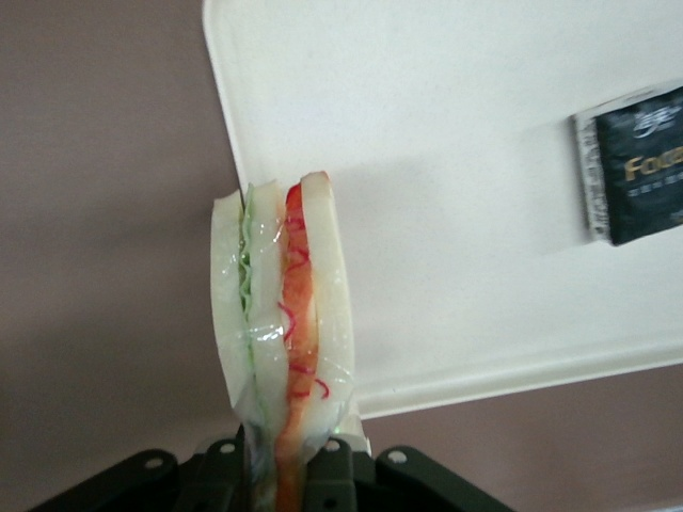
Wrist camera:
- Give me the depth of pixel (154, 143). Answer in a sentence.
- In this image, the depth of pixel (154, 143) is roughly 22.6 cm.
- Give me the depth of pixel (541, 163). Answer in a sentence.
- In this image, the depth of pixel (541, 163) is roughly 24.0 cm.
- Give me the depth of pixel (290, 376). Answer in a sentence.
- In this image, the depth of pixel (290, 376) is roughly 12.3 cm.
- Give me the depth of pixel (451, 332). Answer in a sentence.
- In this image, the depth of pixel (451, 332) is roughly 26.9 cm.
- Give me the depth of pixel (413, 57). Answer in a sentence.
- In this image, the depth of pixel (413, 57) is roughly 21.9 cm.
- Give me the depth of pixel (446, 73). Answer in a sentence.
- In this image, the depth of pixel (446, 73) is roughly 22.2 cm.
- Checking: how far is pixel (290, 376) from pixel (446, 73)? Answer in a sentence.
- From pixel (290, 376) to pixel (446, 73) it is 18.3 cm.
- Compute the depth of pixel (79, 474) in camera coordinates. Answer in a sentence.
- As far as I can tell, pixel (79, 474) is 28.8 cm from the camera.
